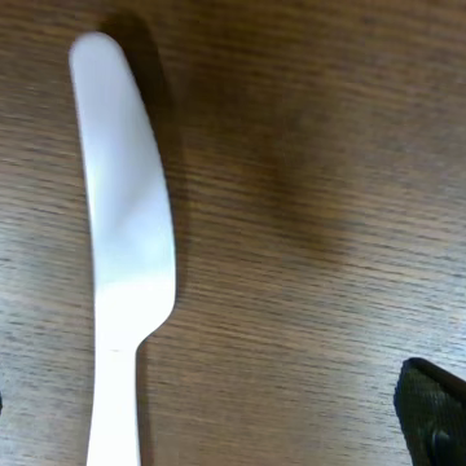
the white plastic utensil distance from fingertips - 4.1cm
